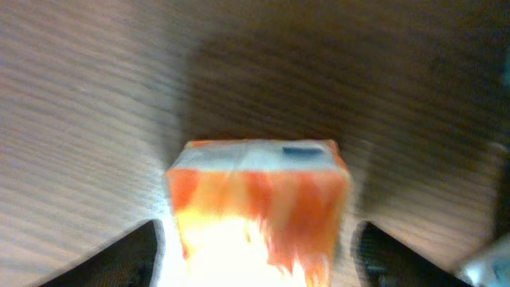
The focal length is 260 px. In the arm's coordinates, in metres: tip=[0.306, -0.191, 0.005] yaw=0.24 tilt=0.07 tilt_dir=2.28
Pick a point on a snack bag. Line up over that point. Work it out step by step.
Snack bag: at (259, 190)
Spot straight below the gripper: (254, 235)
Error right in the image ≈ 0.002 m
Error up in the image ≈ 0.027 m
Image right, in the arm's axes = (cos(yaw), sin(yaw)) = (cos(0.24), sin(0.24)) = (0.971, 0.238)
Image up, in the arm's axes = (-sin(yaw), cos(yaw)) = (-0.238, 0.971)
Move = error right × image right + error up × image up = 0.002 × (0.971, 0.238) + 0.027 × (-0.238, 0.971) = (-0.004, 0.027) m
Goal = tip + move = (0.306, -0.191) + (-0.004, 0.027) = (0.302, -0.164) m
Length of the move = √((-0.004)² + 0.027²) = 0.027 m
Lined up before moving (within 0.02 m)? 0.027 ≥ 0.02, so no
